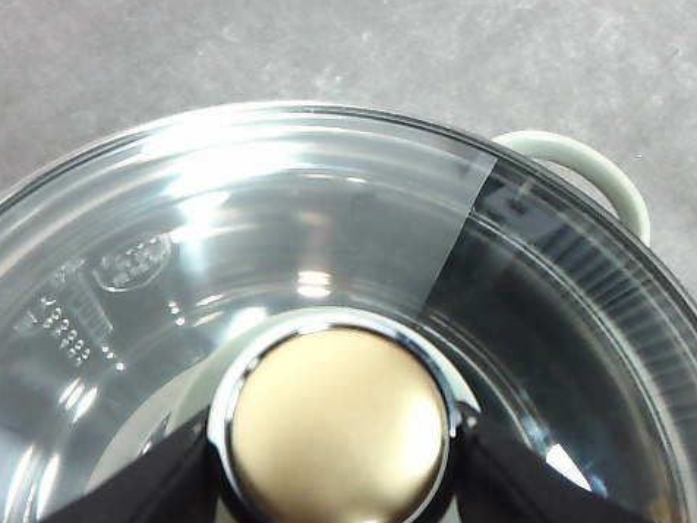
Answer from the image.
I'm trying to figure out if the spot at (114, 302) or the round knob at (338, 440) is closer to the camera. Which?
round knob at (338, 440)
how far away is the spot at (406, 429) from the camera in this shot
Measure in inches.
4.2
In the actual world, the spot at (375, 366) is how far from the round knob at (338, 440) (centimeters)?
1.4
